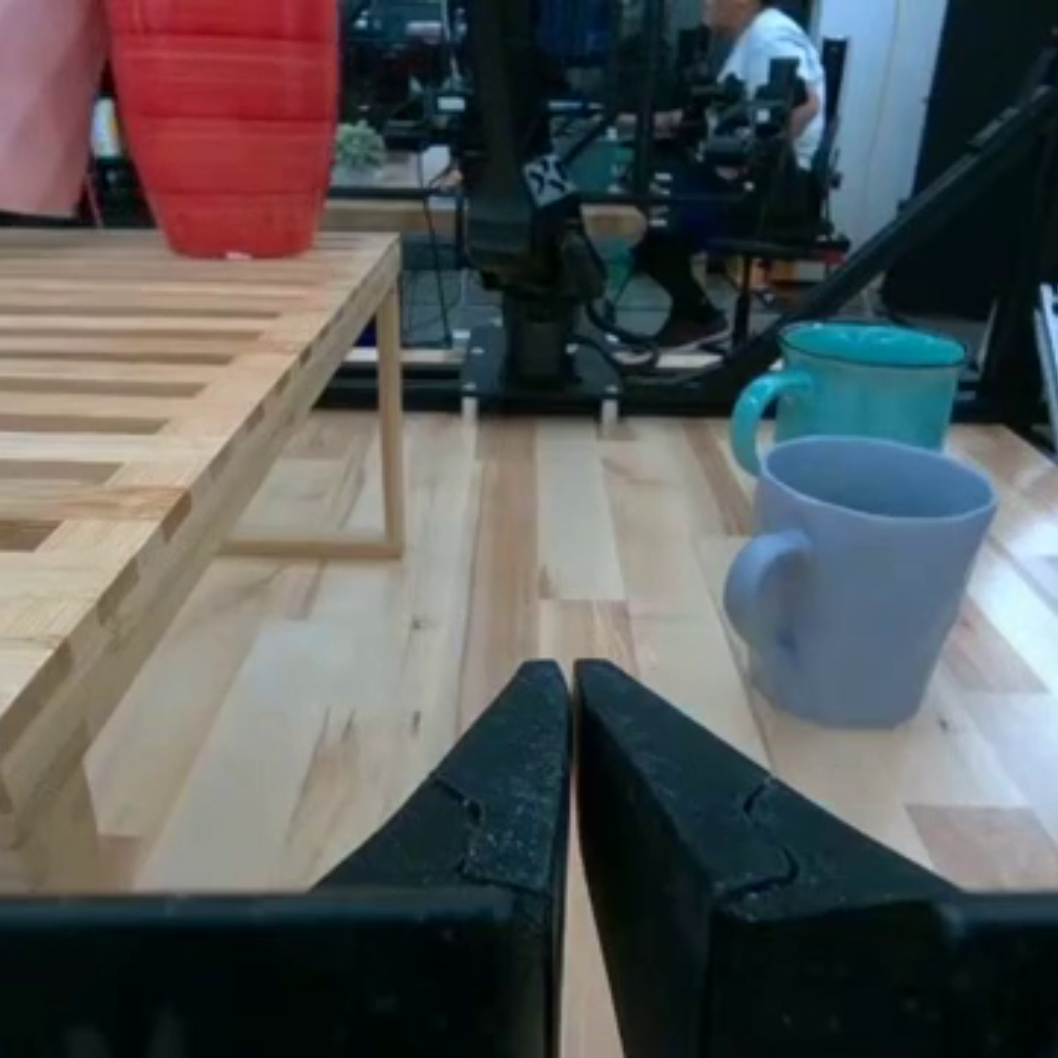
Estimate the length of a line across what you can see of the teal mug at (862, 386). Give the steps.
Real size: about 12.9 cm
Edge pixels: (735, 405), (959, 373)
Size in pixels = sqrt((959 - 735)^2 + (405 - 373)^2) = 226 px
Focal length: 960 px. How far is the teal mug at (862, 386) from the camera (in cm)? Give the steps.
Depth = focal length * real size / size in pixels = 960 * 12.9 / 226 = 54.8 cm
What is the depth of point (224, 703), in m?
0.42
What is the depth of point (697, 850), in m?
0.06
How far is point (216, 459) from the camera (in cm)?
18.6
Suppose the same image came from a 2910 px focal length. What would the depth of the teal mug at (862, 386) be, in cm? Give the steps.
Depth = focal length * real size / size in pixels = 2910 * 12.9 / 226 = 166.1 cm
